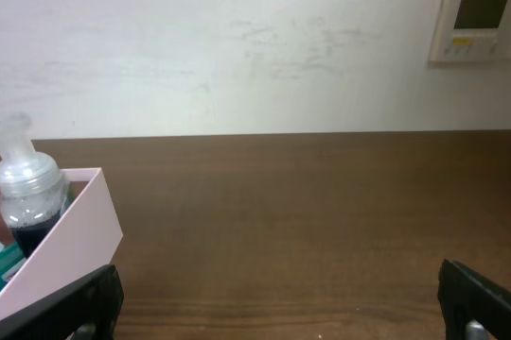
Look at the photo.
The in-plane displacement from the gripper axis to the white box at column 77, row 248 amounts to 0.170 m left and 0.105 m down.
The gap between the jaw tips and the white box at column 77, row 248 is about 0.245 m.
